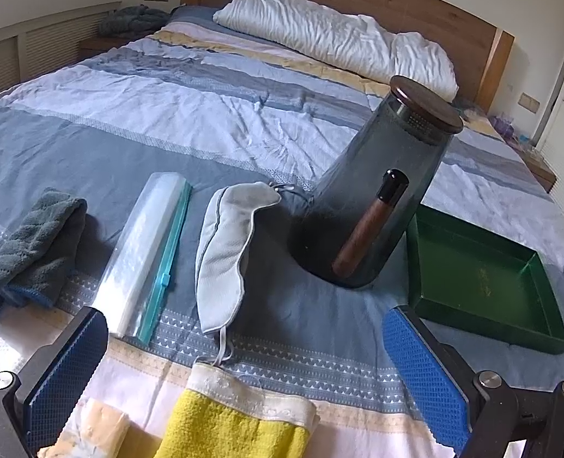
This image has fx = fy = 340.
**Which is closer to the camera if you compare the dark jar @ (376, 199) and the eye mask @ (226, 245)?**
the dark jar

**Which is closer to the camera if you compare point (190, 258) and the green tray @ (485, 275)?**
point (190, 258)

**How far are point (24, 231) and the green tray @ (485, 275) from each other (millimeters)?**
579 millimeters

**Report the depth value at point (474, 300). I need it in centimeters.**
38 centimeters

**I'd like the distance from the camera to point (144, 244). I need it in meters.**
0.33 meters

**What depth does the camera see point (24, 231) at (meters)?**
0.27 meters

